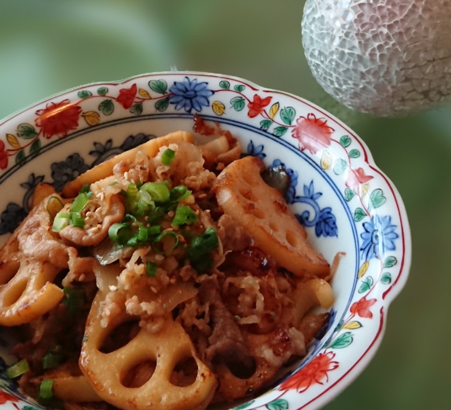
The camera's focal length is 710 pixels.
**Question:** Of the sliced lotus root at (122, 157) and the cooked beef at (225, 335), which one is farther from the camera?
**Answer:** The sliced lotus root

**Question:** Any idea how wide the sliced onion at (108, 252) is? Round it. Spell it out.
**Answer:** One centimetre

**Question:** What's the physical length of the sliced lotus root at (122, 157)? Round it. Spell it out.
**Answer:** Six centimetres

